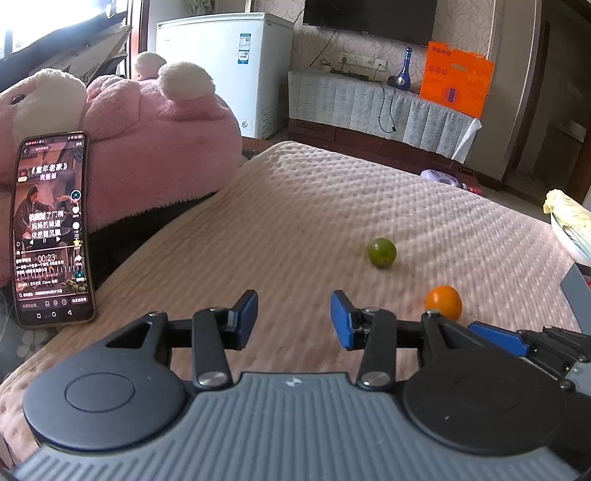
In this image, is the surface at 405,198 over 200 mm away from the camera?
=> yes
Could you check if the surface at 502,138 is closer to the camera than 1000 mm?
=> no
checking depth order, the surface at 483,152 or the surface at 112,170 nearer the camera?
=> surface at 112,170
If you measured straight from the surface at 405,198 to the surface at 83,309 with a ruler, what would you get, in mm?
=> 401
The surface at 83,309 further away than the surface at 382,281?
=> no
